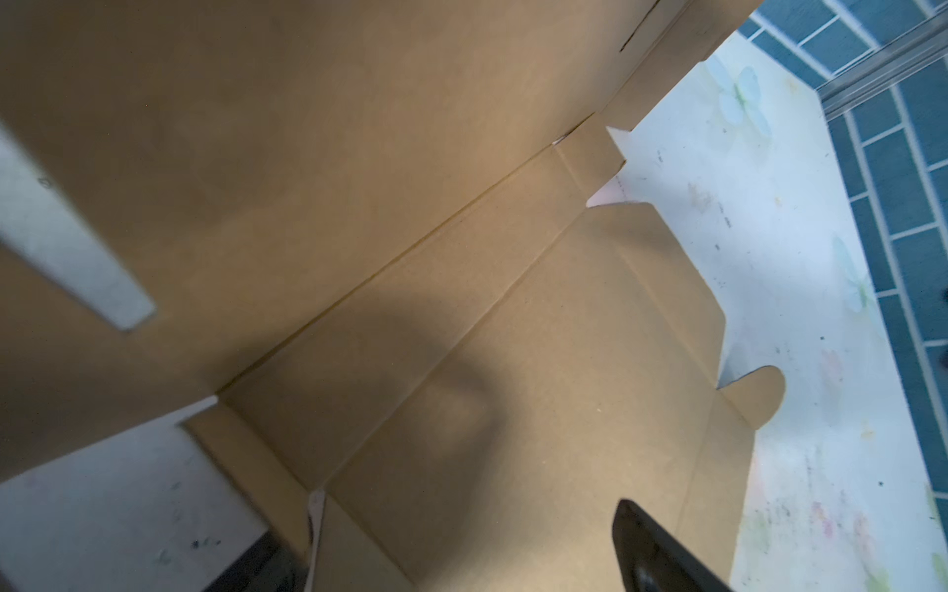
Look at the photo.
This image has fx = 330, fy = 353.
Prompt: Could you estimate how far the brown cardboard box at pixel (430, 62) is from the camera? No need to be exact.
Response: Depth: 7cm.

